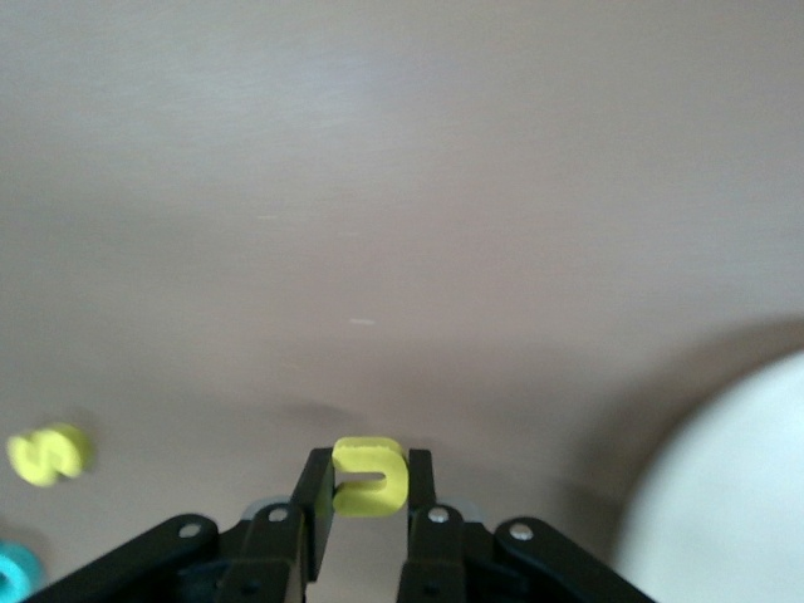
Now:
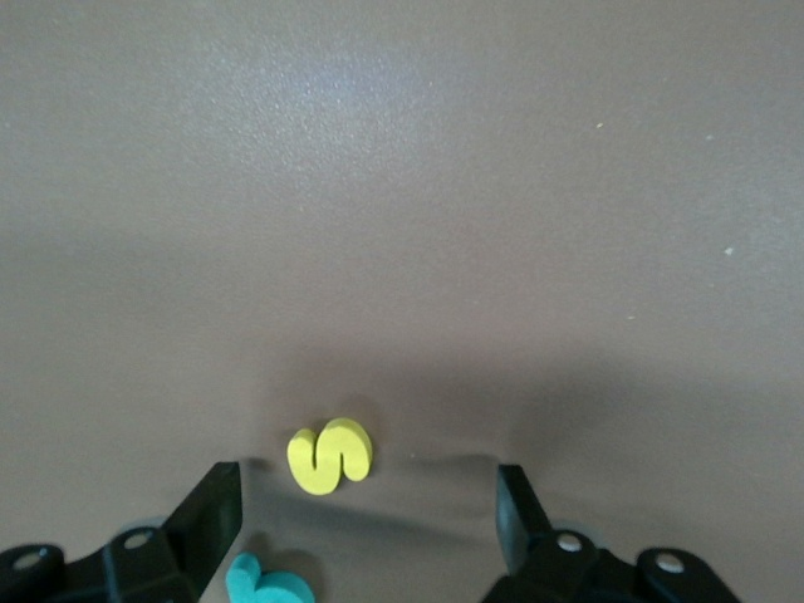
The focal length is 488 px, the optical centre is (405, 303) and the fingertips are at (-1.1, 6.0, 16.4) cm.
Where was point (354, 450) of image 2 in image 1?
[67, 453]
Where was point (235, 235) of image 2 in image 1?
out of view
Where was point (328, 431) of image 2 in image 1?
[43, 435]
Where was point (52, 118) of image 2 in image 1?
out of view
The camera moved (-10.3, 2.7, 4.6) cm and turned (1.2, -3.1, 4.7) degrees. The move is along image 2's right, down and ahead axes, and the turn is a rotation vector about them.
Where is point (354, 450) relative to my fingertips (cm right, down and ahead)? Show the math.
In image 1: (67, 453)
Lens distortion: small
Without the rotation = (67, 453) rotated by (-1.2, 3.1, -4.7) degrees = (116, 484)
Shift in x = 116 − 354 = -238 px
Pixels from centre = 116 − 405 = -289 px
Depth = (focal length × move right − pixels from centre × move ahead) ÷ shift = (488 × (-10.3) − (-289) × 4.6) ÷ (-238) = (-5026.4 − (-1329.4)) ÷ (-238) = -3697 ÷ (-238) = 15.5 cm
Right of the camera = (x − centre x) × depth ÷ focal length = (354 − 405) × 15.5 ÷ 488 = -1.6 cm
Down from the camera = (y − centre y) × depth ÷ focal length = (450 − 303) × 15.5 ÷ 488 = 4.7 cm
Offset = (right, down, depth) − fingertips = (-1.6, 4.7, 15.5) − (-1.1, 6.0, 16.4) = (-0.5, -1.3, -0.9) cm
Would closing now pinch that exact spot? maybe
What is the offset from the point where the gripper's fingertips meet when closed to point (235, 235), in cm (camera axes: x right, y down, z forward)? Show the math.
In image 1: out of view, so can't triangulate
Depth ≈ 15.2 cm
Right of the camera = (x − centre x) × depth ÷ focal length = (235 − 405) × 15.2 ÷ 488 = -5.3 cm
Down from the camera = (y − centre y) × depth ÷ focal length = (235 − 303) × 15.2 ÷ 488 = -2.1 cm
Offset = (right, down, depth) − fingertips = (-5.3, -2.1, 15.2) − (-1.1, 6.0, 16.4) = (-4.2, -8.1, -1.2) cm
Would closing now pinch that exact spot? no
